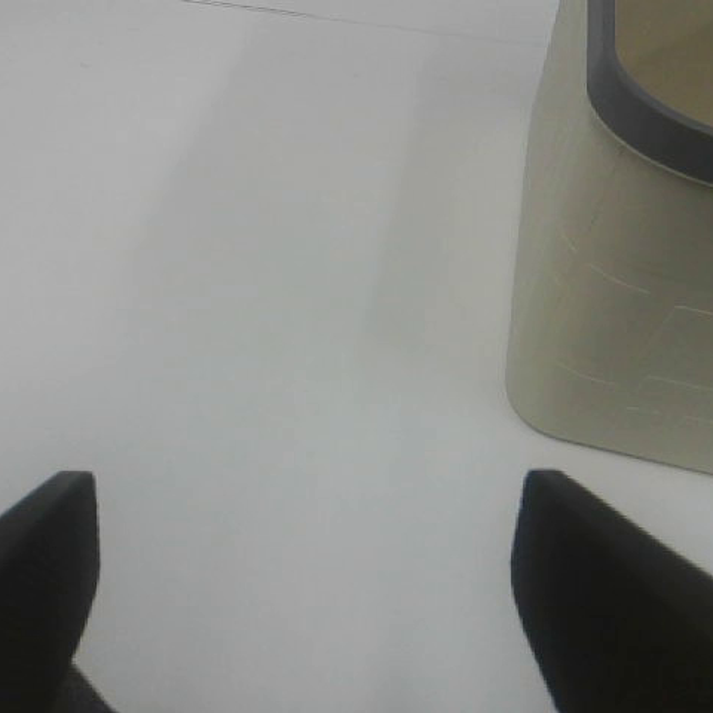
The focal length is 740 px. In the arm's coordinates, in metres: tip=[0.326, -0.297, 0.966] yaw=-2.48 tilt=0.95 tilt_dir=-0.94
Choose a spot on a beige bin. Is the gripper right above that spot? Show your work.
Beige bin: at (633, 297)
Going straight down, the gripper lands: below the picture
Gap right in the picture ~ 0.140 m
Gap up in the picture ~ 0.134 m
Picture right, in the arm's axes = (cos(yaw), sin(yaw)) = (cos(-2.48), sin(-2.48)) = (-0.789, -0.614)
Picture up, in the arm's axes = (-sin(yaw), cos(yaw)) = (0.614, -0.789)
Move = gap right * picture right + gap up * picture up = 0.140 * (-0.789, -0.614) + 0.134 * (0.614, -0.789) = (-0.028, -0.192) m
Target = tip + move = (0.326, -0.297) + (-0.028, -0.192) = (0.298, -0.489) m
Length of the move = sqrt((-0.028)**2 + (-0.192)**2) = 0.194 m
Lined up (within 0.02 m)? 0.194 >= 0.02, so no
